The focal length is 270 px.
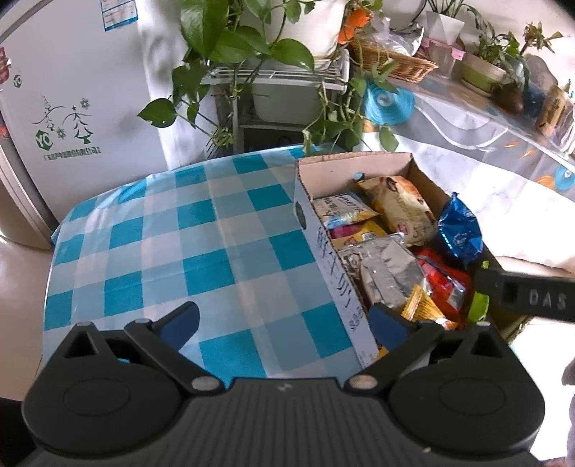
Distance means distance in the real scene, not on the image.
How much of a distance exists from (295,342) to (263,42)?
0.368m

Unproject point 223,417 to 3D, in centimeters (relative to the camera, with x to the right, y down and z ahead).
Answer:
(-1.3, 3.7, 4.7)

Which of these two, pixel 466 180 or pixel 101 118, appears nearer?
pixel 101 118

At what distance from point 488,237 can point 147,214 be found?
852 millimetres

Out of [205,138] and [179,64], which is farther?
[205,138]

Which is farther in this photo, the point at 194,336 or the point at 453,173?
the point at 453,173

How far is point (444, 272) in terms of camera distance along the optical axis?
25.2 cm

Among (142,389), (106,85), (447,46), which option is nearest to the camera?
(142,389)

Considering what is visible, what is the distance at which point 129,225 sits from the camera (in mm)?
357

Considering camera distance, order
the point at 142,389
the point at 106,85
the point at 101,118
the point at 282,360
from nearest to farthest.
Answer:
the point at 142,389
the point at 282,360
the point at 106,85
the point at 101,118

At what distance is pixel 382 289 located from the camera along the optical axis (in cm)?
22.0

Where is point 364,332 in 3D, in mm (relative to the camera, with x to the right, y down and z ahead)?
(69, 79, 215)

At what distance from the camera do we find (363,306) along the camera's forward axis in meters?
0.211

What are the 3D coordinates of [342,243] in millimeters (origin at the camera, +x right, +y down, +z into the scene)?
(61, 2, 278)

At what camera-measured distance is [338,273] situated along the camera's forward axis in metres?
0.248

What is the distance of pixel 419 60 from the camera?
38.3 cm

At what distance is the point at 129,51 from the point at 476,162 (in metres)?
0.691

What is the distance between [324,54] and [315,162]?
0.217m

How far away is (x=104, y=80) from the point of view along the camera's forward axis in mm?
302

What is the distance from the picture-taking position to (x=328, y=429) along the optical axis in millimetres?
44

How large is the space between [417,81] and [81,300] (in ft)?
2.306

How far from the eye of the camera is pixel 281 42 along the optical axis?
0.933 ft

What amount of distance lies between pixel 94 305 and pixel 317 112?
62.9 cm
